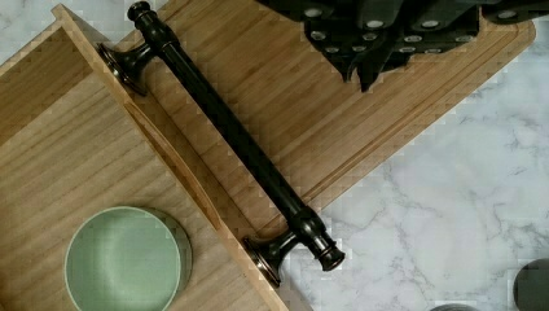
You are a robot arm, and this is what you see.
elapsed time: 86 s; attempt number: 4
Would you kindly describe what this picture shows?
A robot gripper is above a wooden board on a marble-look surface, beside a wooden drawer with a dark bar handle and a round bowl inside.
Quick one: depth of the point at <205, 16>?
46.4 centimeters.
What's the distance from my viewpoint to the point at <471, 79>?
42.9 centimeters.
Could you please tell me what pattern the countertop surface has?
Grey marble-like veining
From the camera, how far is the black handle @ <227, 132>?
37.2 centimeters.
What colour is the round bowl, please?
Pale green
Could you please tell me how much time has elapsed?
The elapsed time is 86 s.
